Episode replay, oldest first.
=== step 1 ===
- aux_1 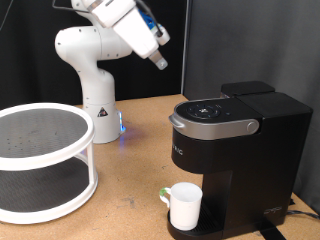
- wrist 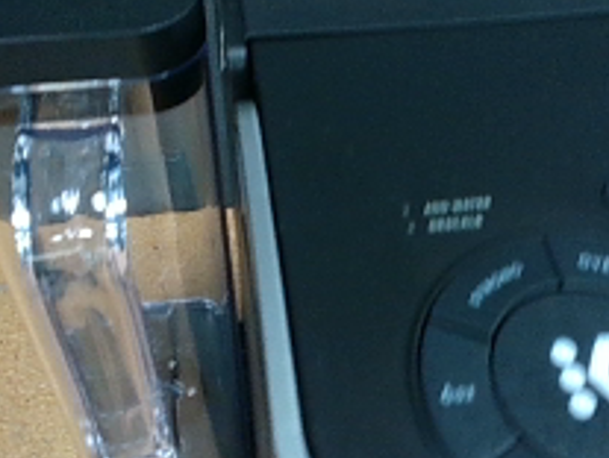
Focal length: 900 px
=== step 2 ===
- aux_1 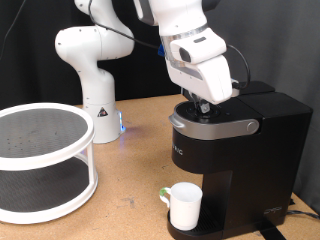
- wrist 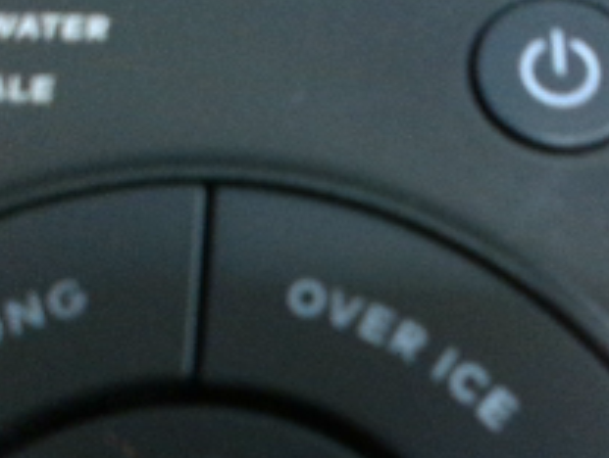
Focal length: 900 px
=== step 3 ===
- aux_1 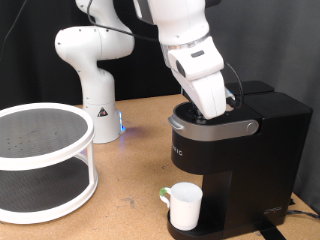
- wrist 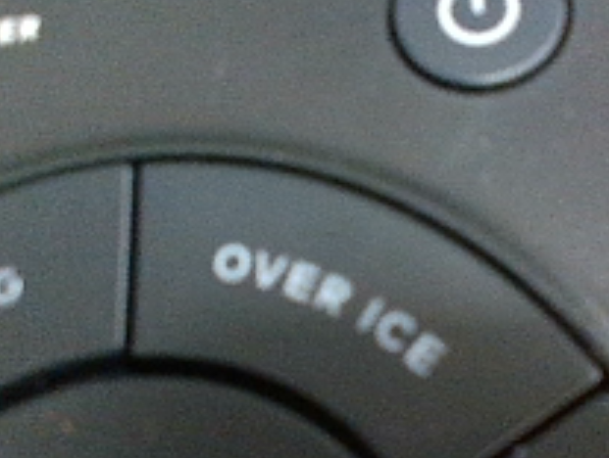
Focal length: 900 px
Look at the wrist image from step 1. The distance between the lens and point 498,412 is 16 centimetres.
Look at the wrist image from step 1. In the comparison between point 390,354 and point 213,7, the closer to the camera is point 390,354.
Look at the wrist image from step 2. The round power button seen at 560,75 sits 6 centimetres from the camera.
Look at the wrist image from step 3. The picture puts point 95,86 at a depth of 6 centimetres.
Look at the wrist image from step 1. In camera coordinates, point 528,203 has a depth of 19 centimetres.
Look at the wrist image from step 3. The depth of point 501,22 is 6 centimetres.
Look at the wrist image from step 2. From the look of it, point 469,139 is 6 centimetres from the camera.
